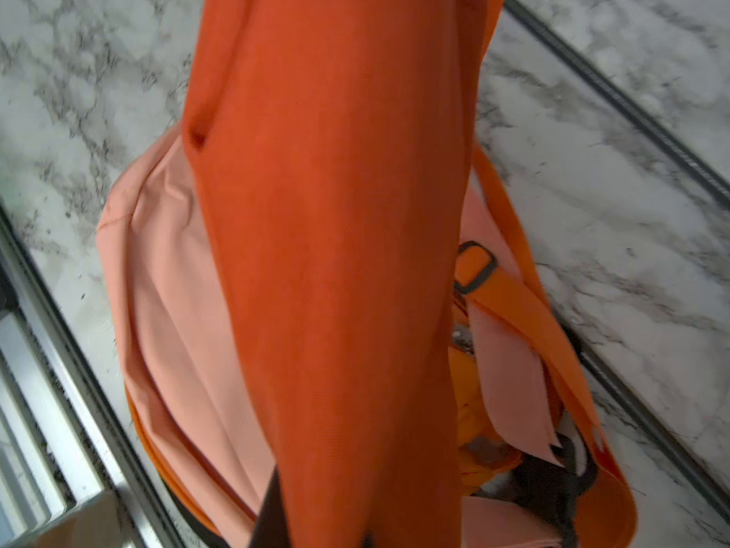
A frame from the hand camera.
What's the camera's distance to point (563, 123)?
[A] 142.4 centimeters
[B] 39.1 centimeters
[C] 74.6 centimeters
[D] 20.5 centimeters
B
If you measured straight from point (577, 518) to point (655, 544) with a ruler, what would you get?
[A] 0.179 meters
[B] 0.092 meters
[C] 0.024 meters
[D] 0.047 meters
B
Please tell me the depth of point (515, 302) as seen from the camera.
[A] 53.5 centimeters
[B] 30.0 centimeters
B
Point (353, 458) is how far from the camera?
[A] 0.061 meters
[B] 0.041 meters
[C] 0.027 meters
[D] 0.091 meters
A
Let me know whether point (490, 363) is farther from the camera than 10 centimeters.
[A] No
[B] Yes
B
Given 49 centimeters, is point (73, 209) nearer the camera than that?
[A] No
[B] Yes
B
